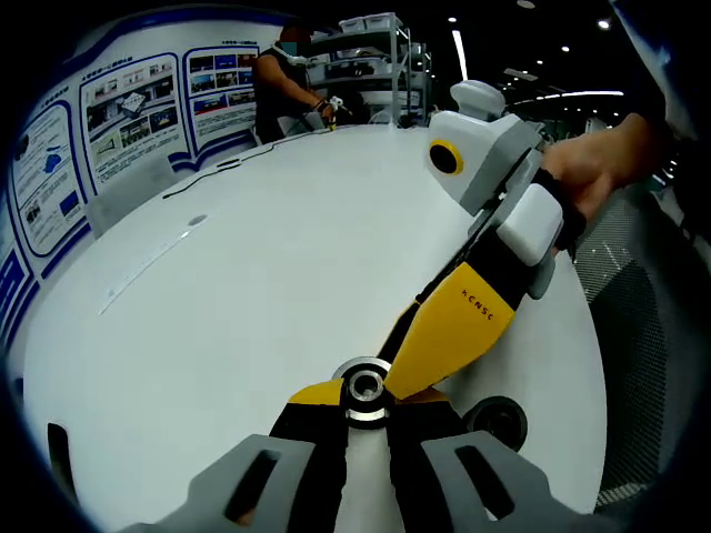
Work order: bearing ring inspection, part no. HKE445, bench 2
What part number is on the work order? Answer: The part number is HKE445.
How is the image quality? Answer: Soft, with strong fisheye distortion and dark corners.
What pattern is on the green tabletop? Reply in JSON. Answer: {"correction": "the tabletop is white, not green", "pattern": "none, it is plain"}
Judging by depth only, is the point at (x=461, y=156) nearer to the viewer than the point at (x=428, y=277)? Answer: Yes
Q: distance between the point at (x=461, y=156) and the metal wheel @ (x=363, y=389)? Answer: Roughly 0.155 m
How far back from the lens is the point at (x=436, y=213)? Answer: Roughly 0.318 m
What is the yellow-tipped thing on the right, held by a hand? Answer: It looks like a hand-held gripper with a white and black body.
